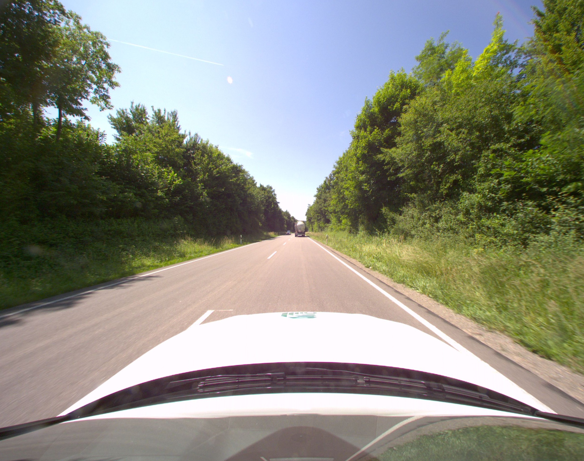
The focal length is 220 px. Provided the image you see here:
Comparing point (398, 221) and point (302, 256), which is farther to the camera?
point (398, 221)

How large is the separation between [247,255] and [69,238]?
851 centimetres

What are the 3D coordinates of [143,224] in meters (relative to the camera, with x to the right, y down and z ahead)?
(-11.24, -0.34, 16.07)

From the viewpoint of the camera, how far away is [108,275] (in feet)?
26.4

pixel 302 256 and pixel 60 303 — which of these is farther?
pixel 302 256

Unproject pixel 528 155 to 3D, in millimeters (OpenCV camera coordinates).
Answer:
(8254, -2572, 7759)

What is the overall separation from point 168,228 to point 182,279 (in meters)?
12.5

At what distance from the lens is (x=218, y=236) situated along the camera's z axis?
28236mm

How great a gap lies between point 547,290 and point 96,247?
15.8 metres

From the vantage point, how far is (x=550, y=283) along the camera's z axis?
3.48 meters

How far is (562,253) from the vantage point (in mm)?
5697

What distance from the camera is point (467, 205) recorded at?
31.1 ft

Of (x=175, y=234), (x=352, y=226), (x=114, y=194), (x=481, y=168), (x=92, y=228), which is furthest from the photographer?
(x=352, y=226)

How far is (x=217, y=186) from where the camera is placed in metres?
31.1

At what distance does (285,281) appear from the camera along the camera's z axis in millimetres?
6604

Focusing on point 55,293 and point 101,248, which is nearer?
point 55,293

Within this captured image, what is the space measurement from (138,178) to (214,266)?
1329cm

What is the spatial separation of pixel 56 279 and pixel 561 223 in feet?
51.2

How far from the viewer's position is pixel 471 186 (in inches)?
400

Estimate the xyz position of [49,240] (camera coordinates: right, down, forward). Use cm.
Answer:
(-1064, 49, 942)

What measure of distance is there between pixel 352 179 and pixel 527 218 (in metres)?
13.5

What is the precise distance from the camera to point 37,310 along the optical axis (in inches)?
173

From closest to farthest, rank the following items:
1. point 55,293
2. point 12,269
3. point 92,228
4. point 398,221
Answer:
1. point 55,293
2. point 12,269
3. point 92,228
4. point 398,221
